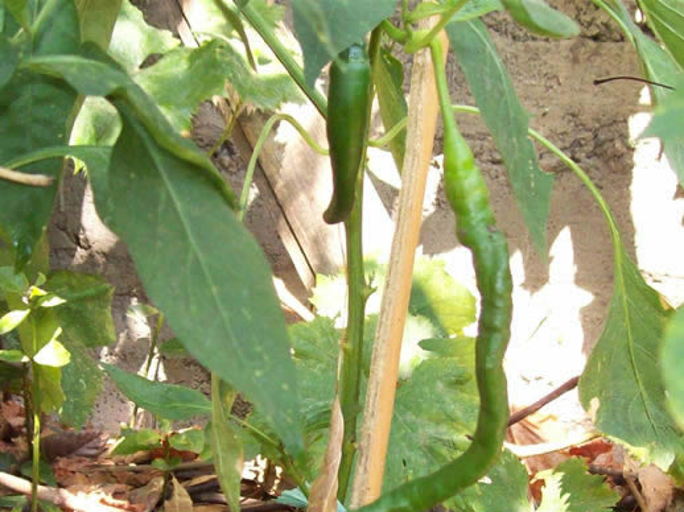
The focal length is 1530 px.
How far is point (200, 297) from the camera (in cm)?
44.8
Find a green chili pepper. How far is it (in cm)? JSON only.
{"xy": [487, 364], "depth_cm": 48.6}
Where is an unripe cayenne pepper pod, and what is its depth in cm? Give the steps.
Location: (347, 127)
Edges: (340, 222), (354, 44)
Apparent span = √((354 - 340)² + (222 - 44)²) = 179 px
Actual span ≈ 6.3 cm
Depth = focal length · actual span / apparent span = 1530 · 6.3 / 179 = 53.8 cm
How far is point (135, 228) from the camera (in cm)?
46.1
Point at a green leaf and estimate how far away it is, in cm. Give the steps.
Location: (204, 275)
Edges: (124, 114), (301, 444)
Apparent span = √((301 - 124)² + (444 - 114)²) = 374 px
Actual span ≈ 11.1 cm
Depth = focal length · actual span / apparent span = 1530 · 11.1 / 374 = 45.4 cm
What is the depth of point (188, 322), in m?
0.440
